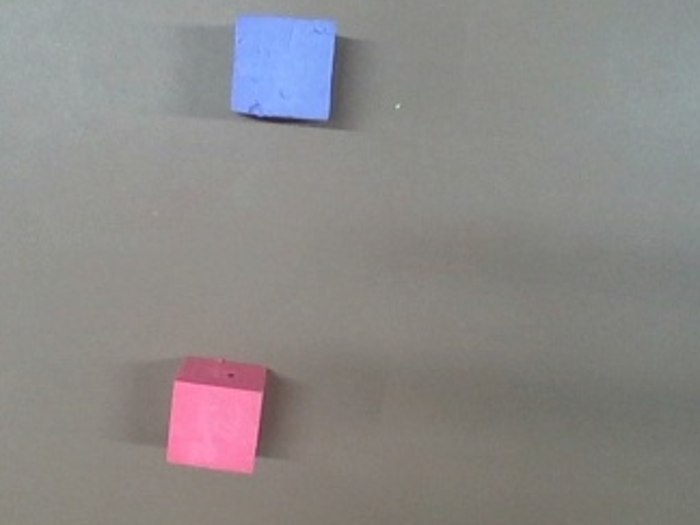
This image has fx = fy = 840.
Prompt: Would the blue-purple cube at (x=284, y=57) go between two walls 13 centimeters apart?
Response: yep

Prompt: I need the width of the red-pink cube at (x=214, y=402). (Unit: cm) Round it. Digits only.
Response: 6

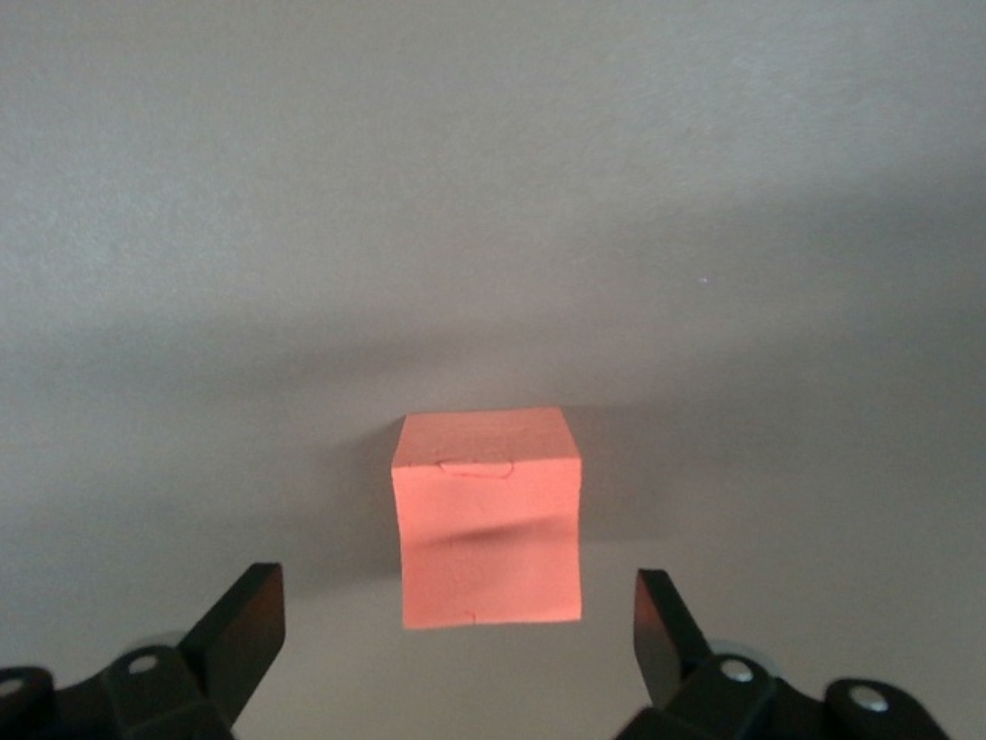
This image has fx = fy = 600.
Prompt: Would the orange block at (x=487, y=481) go between two walls 11 centimeters apart?
Response: yep

